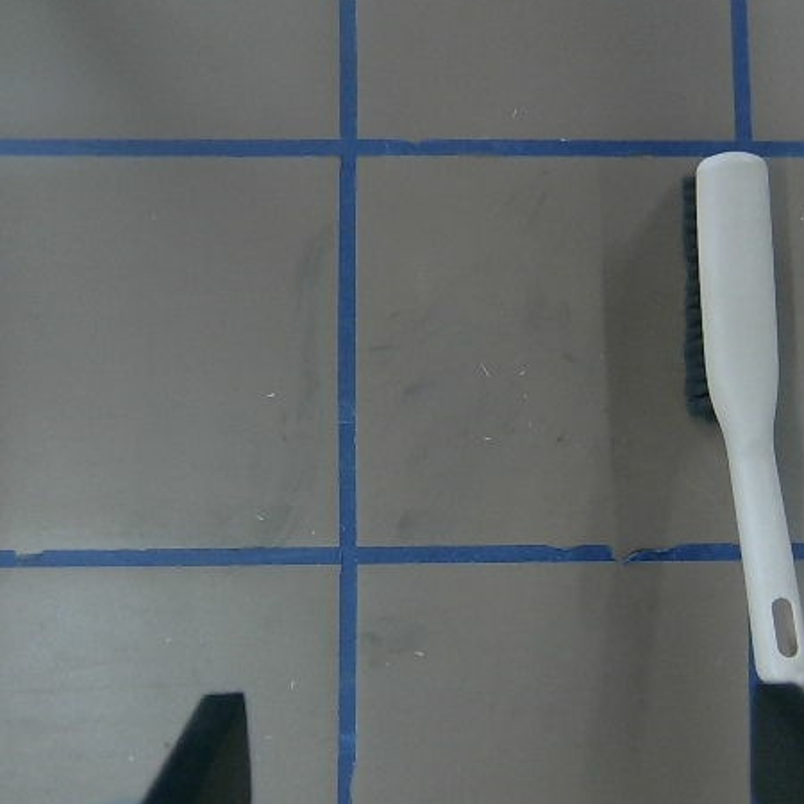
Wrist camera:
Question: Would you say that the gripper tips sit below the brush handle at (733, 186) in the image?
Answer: Yes.

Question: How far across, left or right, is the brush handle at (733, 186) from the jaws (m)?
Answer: From here, 0.144 meters right.

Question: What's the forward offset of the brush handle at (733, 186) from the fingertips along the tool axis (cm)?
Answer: 29.3 centimeters along the approach axis.

